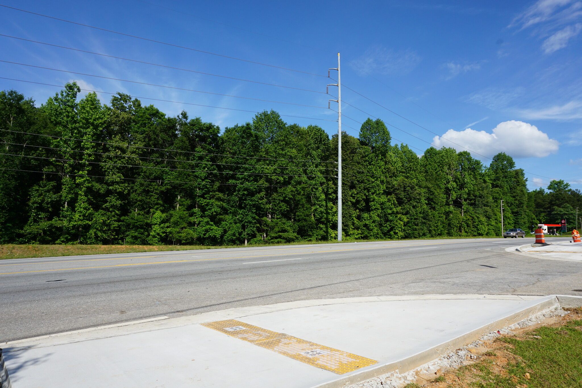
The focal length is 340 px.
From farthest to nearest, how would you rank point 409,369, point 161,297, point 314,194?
point 314,194, point 161,297, point 409,369

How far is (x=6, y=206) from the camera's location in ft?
108

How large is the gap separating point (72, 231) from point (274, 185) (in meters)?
23.6

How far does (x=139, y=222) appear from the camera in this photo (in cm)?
3866

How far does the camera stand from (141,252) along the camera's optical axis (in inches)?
685

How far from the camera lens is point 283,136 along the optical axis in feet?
185

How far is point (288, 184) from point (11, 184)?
3008cm

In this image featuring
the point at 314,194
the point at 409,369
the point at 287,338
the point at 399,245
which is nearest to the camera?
the point at 409,369

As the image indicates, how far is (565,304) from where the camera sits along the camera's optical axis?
6547 millimetres

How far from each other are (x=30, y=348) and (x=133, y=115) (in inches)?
1975

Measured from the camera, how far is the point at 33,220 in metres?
35.7

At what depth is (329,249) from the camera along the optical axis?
19891 mm

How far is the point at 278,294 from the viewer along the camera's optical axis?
7.37 meters

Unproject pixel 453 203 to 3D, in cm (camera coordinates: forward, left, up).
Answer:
(7494, -3567, -213)

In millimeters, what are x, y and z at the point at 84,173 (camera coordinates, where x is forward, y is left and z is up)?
(37656, 22797, 2262)

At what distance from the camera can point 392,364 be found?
336 centimetres

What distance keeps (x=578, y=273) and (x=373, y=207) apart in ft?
143

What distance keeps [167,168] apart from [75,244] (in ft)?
43.0

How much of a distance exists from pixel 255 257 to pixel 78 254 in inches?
358

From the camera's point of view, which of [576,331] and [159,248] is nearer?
[576,331]

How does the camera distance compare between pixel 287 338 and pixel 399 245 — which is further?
pixel 399 245

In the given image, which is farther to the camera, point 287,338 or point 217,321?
point 217,321

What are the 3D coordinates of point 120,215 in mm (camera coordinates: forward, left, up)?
(40188, 20071, -2482)
